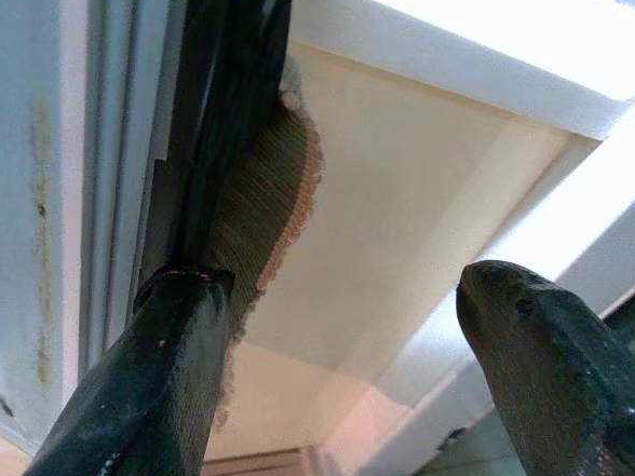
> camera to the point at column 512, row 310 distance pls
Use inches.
3 in.
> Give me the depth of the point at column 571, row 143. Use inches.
15 in.
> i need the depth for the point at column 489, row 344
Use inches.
4 in.
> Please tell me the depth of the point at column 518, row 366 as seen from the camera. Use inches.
3 in.
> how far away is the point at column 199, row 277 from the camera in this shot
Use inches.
3 in.
